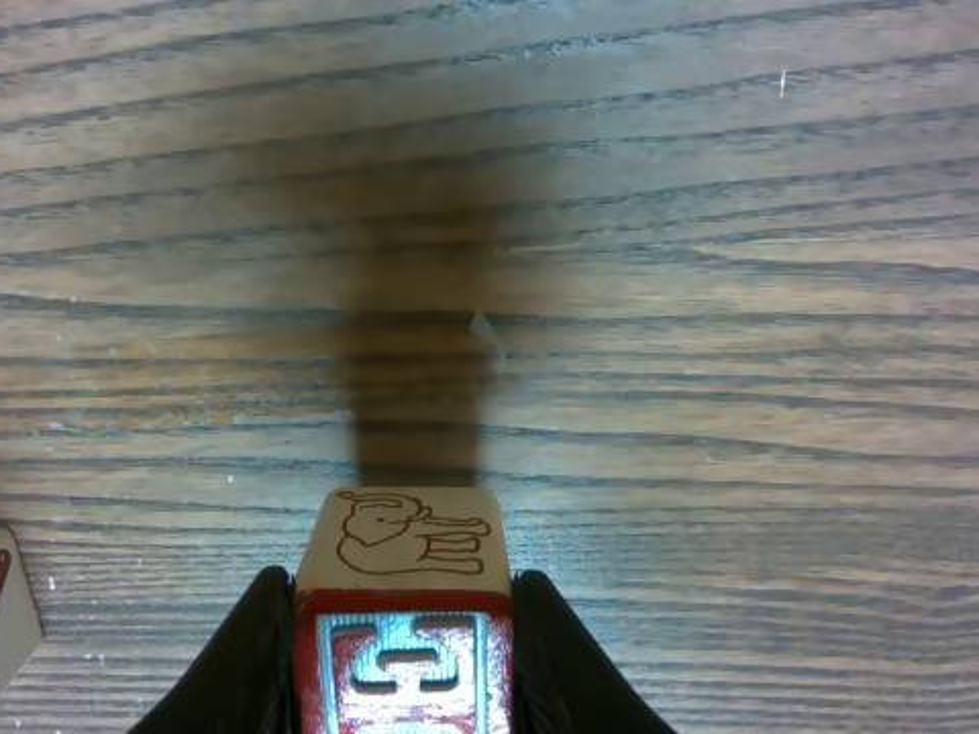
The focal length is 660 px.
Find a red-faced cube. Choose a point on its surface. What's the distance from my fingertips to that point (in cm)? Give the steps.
Where the fingertips would meet: at (425, 607), depth ≈ 9.5 cm
Red-faced cube: at (402, 580), depth ≈ 8.6 cm
Ahead = object depth - fingertip depth = 8.6 - 9.5 = -0.9 cm
Right of the fingertips ≈ -0.3 cm
Down from the fingertips ≈ -0.7 cm
Straight-line distance = √(ahead² + right² + down²) = √((-0.9)² + (-0.3)² + (-0.7)²) = 1.2 cm
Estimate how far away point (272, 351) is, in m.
0.123
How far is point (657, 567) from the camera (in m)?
0.136
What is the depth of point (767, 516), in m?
0.132
